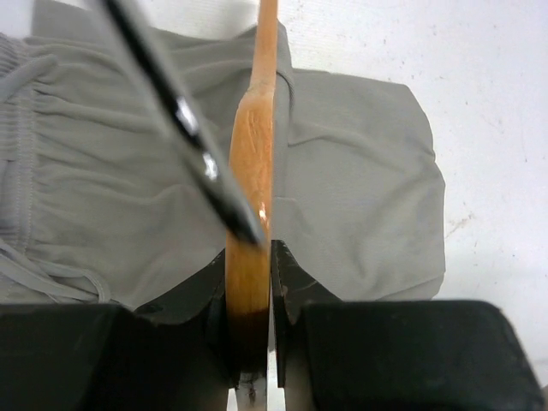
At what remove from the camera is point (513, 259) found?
42.2cm

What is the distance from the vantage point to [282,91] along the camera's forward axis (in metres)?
0.296

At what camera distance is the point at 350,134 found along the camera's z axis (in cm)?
32.1

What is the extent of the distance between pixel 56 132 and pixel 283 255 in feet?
0.704

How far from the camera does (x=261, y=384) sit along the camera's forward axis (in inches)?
4.02

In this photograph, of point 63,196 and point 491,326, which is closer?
point 491,326

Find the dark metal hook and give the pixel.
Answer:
[183, 116]

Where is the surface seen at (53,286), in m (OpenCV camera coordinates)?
(-0.158, 0.054, 0.235)

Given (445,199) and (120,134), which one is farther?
(445,199)

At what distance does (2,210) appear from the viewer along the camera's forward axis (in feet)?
0.737

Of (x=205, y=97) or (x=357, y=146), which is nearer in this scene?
(x=205, y=97)

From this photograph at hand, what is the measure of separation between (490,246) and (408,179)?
0.154 meters

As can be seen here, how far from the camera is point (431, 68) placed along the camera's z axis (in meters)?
0.377

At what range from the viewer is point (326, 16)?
1.076 ft

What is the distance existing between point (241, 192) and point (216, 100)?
20.8 centimetres

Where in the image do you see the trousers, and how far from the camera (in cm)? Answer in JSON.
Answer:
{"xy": [360, 172], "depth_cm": 32.8}

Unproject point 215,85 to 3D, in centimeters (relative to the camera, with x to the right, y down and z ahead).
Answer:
(-5.1, -10.5, 27.9)

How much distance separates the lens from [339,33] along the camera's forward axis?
333 millimetres

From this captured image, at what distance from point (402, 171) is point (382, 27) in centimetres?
15.5
